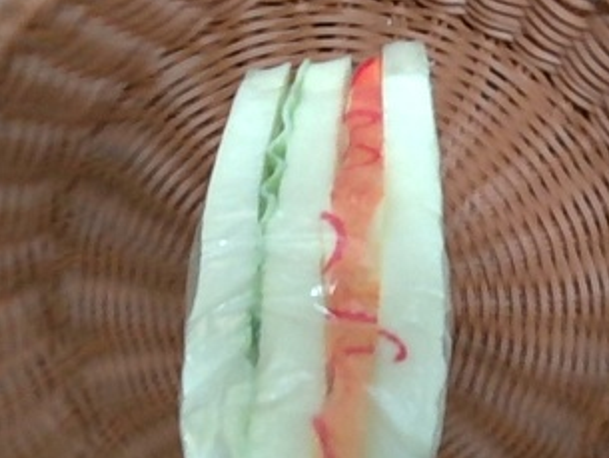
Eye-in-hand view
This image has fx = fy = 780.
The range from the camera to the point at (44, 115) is 274 millimeters.
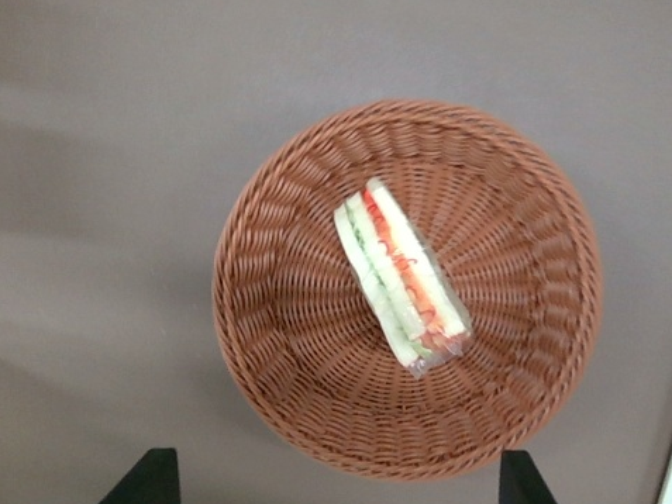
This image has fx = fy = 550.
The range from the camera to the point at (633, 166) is 438 millimeters.
